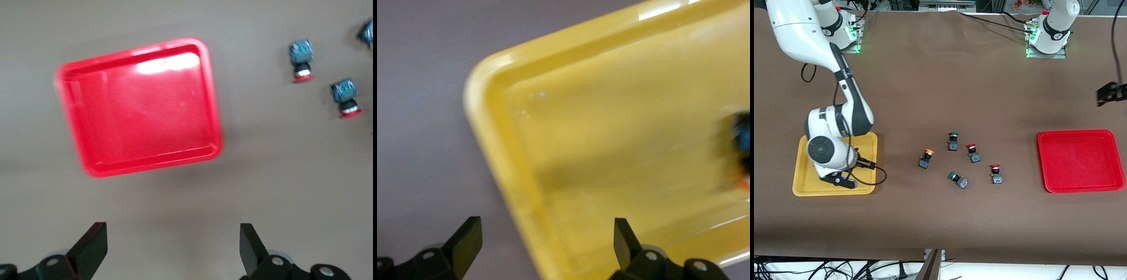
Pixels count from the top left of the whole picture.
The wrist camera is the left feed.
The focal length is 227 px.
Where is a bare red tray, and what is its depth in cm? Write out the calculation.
Position in the image: (139, 111)
Endpoints: (69, 127), (215, 94)
Apparent size = √((215 − 69)² + (127 − 94)²) = 150 px
True size ≈ 33.8 cm
Distance = focal length × true size ÷ apparent size = 227 × 33.8 ÷ 150 = 51.2 cm
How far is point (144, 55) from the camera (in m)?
0.474
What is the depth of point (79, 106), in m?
0.522
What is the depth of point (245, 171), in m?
0.544
